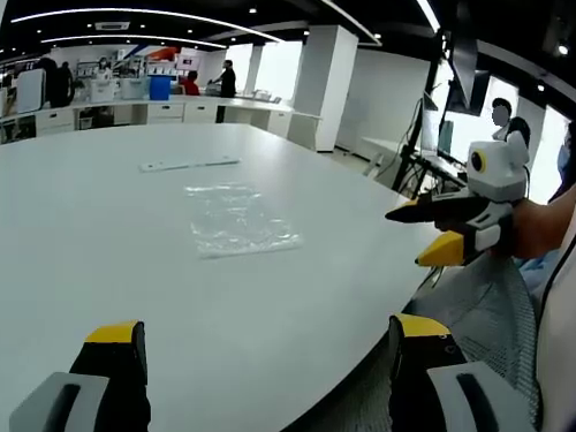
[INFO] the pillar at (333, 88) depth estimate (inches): 151.3
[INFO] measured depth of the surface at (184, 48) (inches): 204.8
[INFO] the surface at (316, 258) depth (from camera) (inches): 15.0
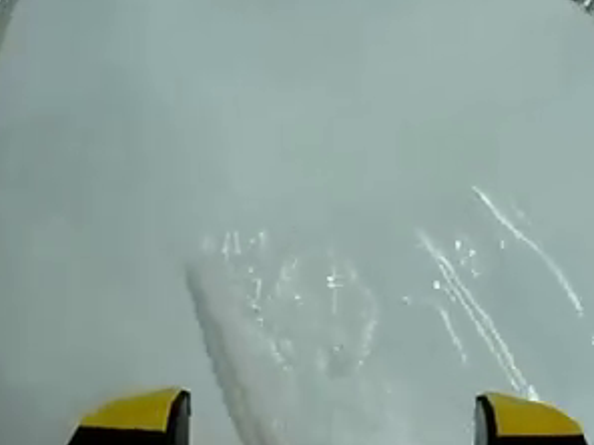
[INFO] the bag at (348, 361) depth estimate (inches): 7.8
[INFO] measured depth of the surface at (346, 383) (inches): 7.5
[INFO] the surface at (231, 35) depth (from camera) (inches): 14.1
